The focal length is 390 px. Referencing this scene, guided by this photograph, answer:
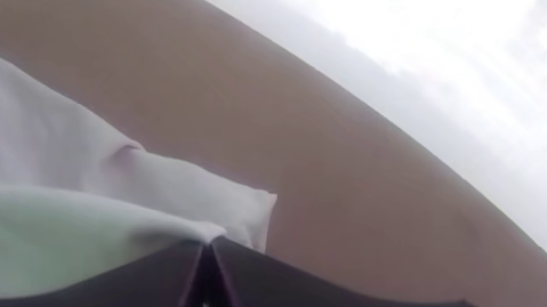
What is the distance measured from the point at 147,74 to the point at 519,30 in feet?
1.461

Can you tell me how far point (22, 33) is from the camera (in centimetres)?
35.3

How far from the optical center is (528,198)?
553 millimetres

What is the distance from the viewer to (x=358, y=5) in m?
0.545

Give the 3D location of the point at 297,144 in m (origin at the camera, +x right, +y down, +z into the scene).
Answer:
(0.021, -0.008, 0.343)

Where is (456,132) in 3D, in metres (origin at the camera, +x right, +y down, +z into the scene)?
(0.294, -0.030, 0.580)

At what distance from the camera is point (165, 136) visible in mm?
327

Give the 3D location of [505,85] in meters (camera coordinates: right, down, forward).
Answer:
(0.327, -0.090, 0.472)

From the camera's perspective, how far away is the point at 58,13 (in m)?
0.371

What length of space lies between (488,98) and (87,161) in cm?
51.7

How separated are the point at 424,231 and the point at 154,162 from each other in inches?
9.26

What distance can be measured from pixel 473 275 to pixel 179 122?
11.87 inches

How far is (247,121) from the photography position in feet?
1.132

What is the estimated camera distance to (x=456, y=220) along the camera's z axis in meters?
0.335

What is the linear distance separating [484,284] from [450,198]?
0.295ft

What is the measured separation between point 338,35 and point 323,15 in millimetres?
40

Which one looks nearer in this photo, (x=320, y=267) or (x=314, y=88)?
(x=320, y=267)

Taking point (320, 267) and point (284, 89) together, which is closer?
point (320, 267)

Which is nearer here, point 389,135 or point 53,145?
point 53,145

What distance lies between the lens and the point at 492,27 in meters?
0.434

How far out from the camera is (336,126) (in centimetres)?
35.8
